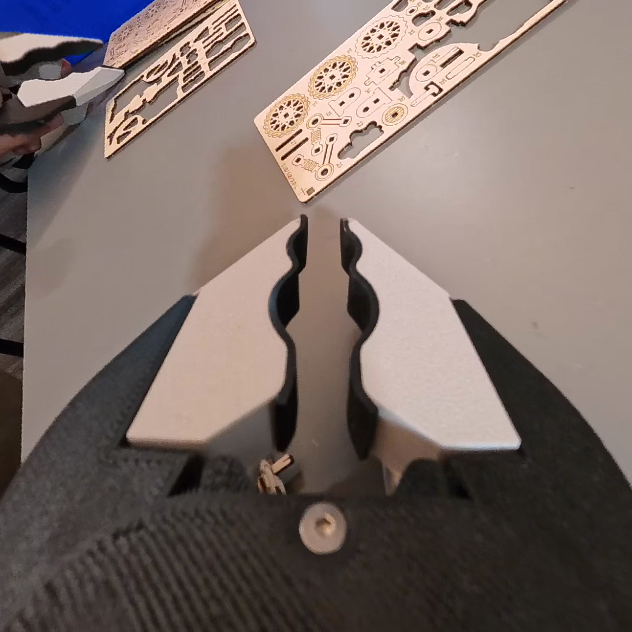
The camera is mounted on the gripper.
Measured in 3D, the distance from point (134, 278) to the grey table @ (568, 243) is 242 millimeters.
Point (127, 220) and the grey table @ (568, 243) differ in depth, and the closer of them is the grey table @ (568, 243).
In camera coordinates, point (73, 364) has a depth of 260 millimeters.
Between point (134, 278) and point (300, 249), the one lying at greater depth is point (134, 278).
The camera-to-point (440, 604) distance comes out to 49 millimeters.
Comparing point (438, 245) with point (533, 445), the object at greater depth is point (438, 245).
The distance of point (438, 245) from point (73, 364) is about 234 millimeters.
